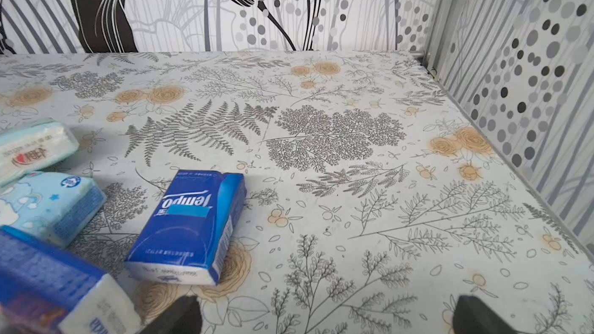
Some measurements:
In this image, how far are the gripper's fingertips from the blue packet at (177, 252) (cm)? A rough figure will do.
12 cm, roughly.
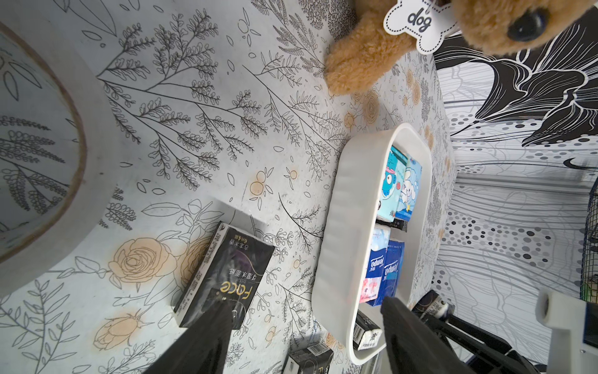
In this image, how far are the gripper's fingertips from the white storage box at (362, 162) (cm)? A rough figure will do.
16 cm, roughly.
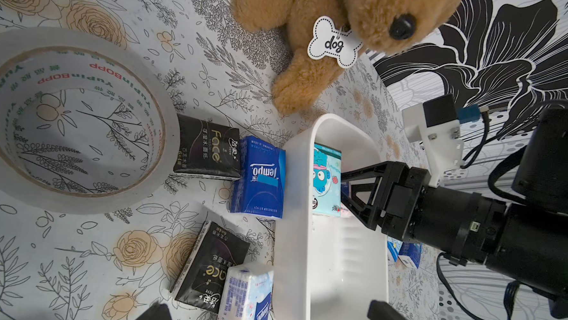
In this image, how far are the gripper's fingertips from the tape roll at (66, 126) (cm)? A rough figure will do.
18 cm, roughly.
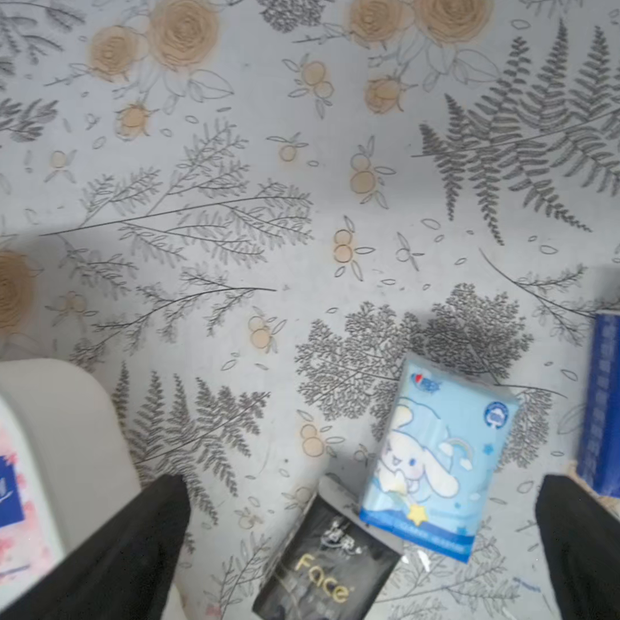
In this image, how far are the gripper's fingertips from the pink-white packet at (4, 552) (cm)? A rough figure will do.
20 cm, roughly.
